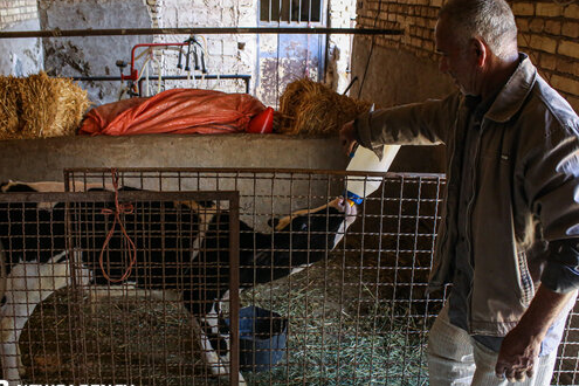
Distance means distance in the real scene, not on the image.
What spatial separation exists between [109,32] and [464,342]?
5.27 meters

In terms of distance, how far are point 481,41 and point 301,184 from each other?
4005 mm

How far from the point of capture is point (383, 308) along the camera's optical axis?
507 cm

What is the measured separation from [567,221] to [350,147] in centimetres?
137

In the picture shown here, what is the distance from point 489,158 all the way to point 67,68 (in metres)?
12.7

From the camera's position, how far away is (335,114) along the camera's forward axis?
5770 millimetres

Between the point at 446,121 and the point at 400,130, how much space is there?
0.77 ft

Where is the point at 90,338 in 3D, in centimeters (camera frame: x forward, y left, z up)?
(442, 150, -110)

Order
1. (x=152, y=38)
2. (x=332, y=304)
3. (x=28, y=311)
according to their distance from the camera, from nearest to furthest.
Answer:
(x=28, y=311), (x=332, y=304), (x=152, y=38)

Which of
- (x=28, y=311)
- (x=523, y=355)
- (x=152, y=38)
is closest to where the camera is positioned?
(x=523, y=355)

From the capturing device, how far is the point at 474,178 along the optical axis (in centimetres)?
228

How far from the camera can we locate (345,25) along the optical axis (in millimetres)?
15847

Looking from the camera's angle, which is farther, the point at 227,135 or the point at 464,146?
the point at 227,135

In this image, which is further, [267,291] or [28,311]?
[267,291]

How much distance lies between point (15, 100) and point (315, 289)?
10.6 ft

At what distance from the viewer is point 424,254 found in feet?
19.2

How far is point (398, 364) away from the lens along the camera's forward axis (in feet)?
13.5

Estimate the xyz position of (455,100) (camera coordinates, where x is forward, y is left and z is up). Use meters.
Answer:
(2.68, -0.74, 0.42)

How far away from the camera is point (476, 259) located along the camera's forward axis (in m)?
2.27

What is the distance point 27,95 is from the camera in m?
5.30

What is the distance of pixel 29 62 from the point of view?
460 inches

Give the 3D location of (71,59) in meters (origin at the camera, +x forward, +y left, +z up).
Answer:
(13.10, 4.83, 2.97)

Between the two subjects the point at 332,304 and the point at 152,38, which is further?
the point at 152,38
